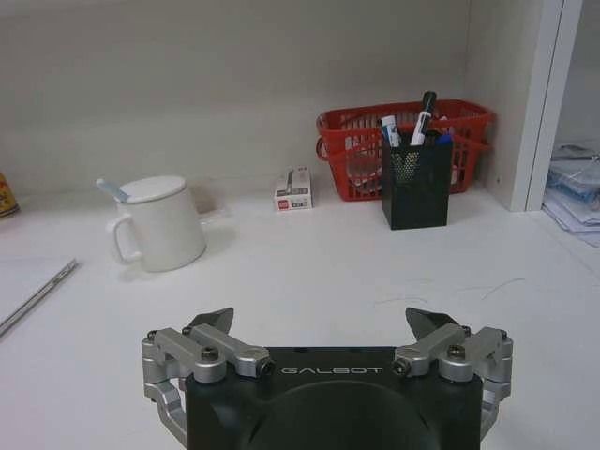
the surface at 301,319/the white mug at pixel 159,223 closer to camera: the surface at 301,319
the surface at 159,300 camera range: 40.0 centimetres
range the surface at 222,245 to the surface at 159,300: 12.3 centimetres
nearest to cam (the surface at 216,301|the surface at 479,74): the surface at 216,301
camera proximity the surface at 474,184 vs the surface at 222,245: the surface at 222,245
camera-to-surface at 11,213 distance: 68.9 centimetres
